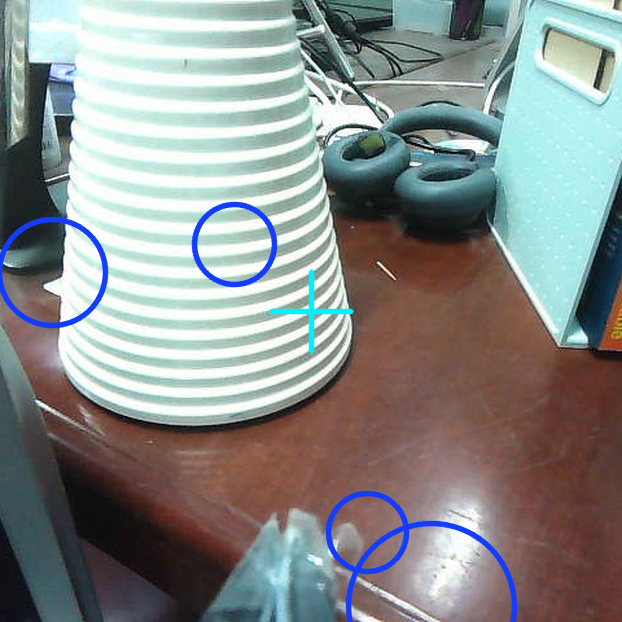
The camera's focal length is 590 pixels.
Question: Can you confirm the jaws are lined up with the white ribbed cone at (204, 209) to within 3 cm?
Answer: No.

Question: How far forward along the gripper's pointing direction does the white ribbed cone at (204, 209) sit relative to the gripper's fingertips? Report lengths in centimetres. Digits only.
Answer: 19

